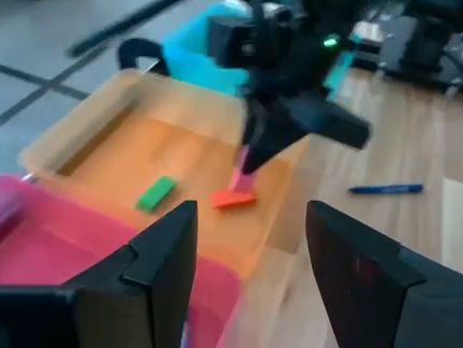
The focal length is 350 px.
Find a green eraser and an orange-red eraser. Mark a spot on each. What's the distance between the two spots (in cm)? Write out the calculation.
Green eraser: pixel (153, 197), depth ≈ 37.3 cm
Orange-red eraser: pixel (225, 198), depth ≈ 37.4 cm
Offset in the image plane ≈ 7.7 cm
Depth offset = 37.4 - 37.3 = 0.1 cm
Straight-line distance = √(offset in the image plane² + depth offset²) = √(7.7² + 0.1²) = 7.7 cm
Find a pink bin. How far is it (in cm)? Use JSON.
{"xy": [17, 236], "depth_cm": 34.6}
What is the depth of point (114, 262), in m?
0.066
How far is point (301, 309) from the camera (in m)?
0.301
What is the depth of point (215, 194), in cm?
37.8
